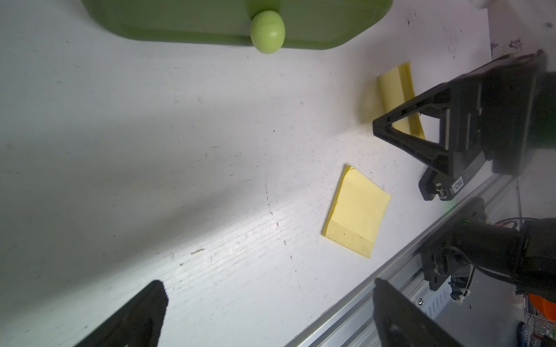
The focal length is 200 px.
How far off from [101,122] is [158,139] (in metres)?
0.032

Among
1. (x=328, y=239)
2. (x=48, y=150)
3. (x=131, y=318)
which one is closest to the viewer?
(x=131, y=318)

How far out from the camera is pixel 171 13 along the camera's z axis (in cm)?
11.7

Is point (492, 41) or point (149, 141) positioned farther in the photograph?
point (492, 41)

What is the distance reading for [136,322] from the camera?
2.92 inches

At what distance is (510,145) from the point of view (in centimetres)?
13.5

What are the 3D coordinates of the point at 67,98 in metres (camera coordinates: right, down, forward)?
(-0.124, -0.042, 0.118)

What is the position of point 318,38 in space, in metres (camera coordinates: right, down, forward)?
(0.036, -0.112, 0.183)

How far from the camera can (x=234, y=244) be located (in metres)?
0.169

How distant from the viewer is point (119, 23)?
116mm

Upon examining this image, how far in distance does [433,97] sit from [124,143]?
236 millimetres

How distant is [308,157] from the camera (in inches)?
8.03

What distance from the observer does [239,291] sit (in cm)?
17.2

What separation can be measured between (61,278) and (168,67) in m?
0.141

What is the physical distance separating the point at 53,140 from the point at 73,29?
0.207 ft

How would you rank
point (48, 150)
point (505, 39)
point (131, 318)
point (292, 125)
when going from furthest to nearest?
point (505, 39) > point (292, 125) > point (48, 150) > point (131, 318)

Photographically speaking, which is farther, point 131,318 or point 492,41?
point 492,41

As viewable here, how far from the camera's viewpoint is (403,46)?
10.95 inches

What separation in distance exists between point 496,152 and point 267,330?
0.222 m

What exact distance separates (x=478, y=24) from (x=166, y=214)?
59.1cm

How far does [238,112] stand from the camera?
169 mm

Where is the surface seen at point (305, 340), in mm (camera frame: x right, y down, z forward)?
(27, 158, 206)

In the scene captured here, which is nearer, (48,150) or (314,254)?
(48,150)
